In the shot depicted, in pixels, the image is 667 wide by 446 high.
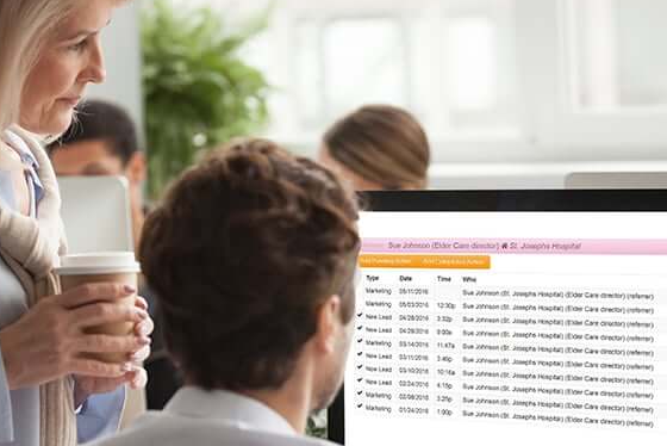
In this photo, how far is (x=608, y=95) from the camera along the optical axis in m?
6.77

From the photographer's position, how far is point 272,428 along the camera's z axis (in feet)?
5.72

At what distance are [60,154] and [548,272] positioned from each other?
153 inches

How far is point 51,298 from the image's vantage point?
223cm

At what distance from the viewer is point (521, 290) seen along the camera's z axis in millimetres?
2282

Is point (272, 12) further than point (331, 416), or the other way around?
point (272, 12)

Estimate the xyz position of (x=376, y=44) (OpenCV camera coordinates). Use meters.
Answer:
(0.15, -0.61, 7.30)

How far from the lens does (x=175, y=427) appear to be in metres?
1.66

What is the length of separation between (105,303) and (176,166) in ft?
16.0

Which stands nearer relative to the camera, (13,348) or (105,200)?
(13,348)

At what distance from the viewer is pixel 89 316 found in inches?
87.1

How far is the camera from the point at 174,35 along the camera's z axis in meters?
7.14

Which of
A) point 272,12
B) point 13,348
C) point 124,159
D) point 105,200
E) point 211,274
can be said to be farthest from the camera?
point 272,12

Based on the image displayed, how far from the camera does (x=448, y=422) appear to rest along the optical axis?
2.34 m

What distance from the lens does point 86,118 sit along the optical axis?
241 inches

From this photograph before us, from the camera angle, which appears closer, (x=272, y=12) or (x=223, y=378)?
(x=223, y=378)

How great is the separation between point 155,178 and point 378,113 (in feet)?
7.19

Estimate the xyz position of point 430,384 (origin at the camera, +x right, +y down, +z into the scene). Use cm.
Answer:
(11, 18, 235)

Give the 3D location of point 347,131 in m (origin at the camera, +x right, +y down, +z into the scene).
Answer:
(0.03, -0.21, 4.93)

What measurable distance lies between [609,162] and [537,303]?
14.6 ft

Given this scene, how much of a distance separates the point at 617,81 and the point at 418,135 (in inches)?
77.0

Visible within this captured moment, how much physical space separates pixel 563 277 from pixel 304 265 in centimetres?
60

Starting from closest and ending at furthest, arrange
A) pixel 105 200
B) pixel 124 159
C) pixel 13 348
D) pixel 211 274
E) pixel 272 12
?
pixel 211 274 → pixel 13 348 → pixel 105 200 → pixel 124 159 → pixel 272 12
